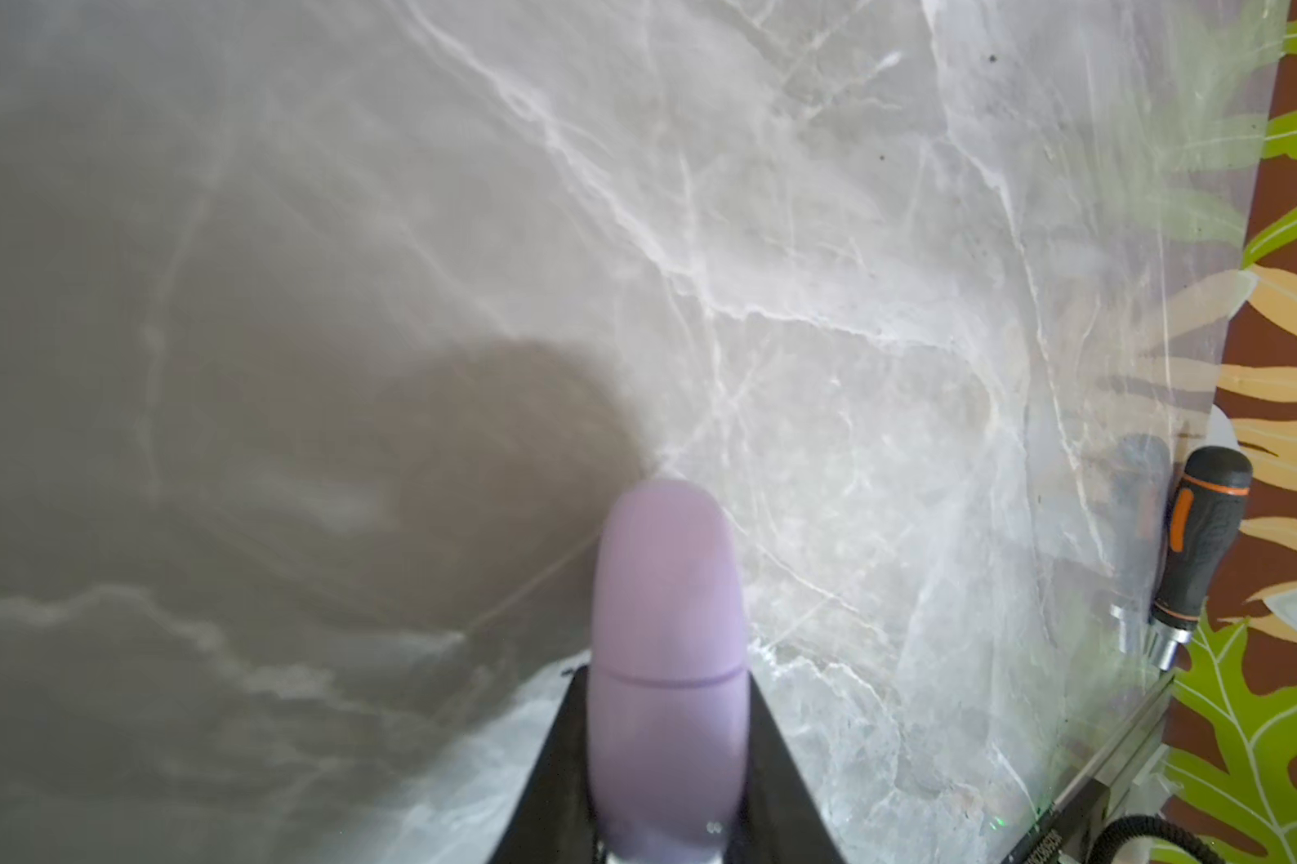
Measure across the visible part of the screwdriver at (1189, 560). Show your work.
True size ≈ 15.6 cm
Edge pixels: (1156, 665), (1226, 447)
Apparent size = √((1226 − 1156)² + (665 − 447)²) = 229 px
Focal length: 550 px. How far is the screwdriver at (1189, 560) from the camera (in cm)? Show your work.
Depth = focal length × true size / apparent size = 550 × 15.6 / 229 = 37.5 cm
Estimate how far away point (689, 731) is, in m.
0.069
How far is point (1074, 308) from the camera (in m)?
0.233
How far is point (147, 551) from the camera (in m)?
0.068
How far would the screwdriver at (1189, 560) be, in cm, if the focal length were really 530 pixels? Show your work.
Depth = focal length × true size / apparent size = 530 × 15.6 / 229 = 36.1 cm
